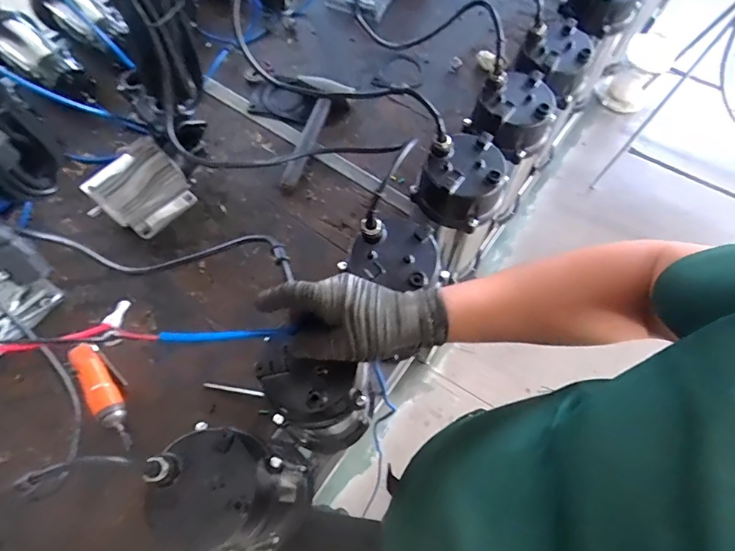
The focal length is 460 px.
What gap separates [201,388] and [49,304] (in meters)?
0.295

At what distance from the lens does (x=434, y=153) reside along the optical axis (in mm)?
634

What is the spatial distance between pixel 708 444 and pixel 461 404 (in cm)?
133.5

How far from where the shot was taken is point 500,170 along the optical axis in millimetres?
615

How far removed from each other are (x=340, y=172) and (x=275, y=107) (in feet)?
0.713

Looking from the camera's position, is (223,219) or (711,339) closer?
(711,339)

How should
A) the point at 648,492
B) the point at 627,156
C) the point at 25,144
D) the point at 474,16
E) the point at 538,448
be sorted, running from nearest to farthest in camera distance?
the point at 648,492 → the point at 538,448 → the point at 25,144 → the point at 474,16 → the point at 627,156

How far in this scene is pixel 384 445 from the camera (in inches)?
56.24

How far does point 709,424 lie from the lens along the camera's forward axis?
22.9 centimetres

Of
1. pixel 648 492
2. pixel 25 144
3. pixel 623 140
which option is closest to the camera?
pixel 648 492

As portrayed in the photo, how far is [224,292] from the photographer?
2.710ft

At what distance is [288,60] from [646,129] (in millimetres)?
1598

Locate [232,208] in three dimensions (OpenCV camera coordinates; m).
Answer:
(-0.255, -0.128, 0.892)

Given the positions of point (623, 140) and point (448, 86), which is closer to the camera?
point (448, 86)

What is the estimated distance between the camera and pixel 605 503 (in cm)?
26.0

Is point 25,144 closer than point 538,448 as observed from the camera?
No

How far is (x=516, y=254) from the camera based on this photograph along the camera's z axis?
70.05 inches

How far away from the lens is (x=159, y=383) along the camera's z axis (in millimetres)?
747

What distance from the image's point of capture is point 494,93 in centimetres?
67.3

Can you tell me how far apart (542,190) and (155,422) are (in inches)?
64.25

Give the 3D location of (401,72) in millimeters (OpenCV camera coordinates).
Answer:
(80, -469, 1068)

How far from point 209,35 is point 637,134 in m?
1.744

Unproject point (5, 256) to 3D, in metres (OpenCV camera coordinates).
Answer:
(-0.246, -0.013, 0.327)
